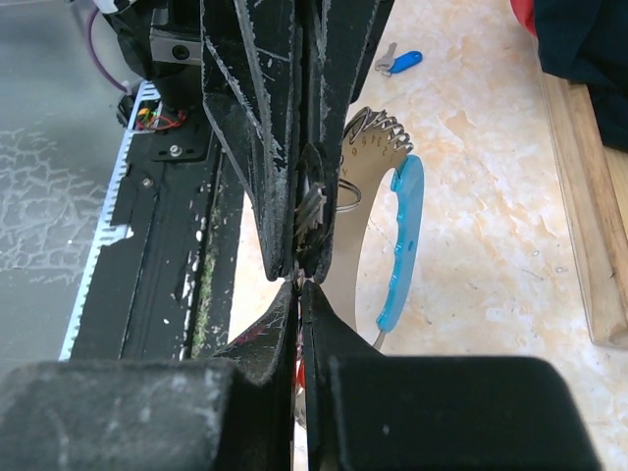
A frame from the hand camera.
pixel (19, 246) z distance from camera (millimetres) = 434
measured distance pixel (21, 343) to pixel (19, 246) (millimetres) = 117
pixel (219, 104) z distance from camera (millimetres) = 135
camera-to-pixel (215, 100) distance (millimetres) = 136
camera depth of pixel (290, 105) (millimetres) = 91
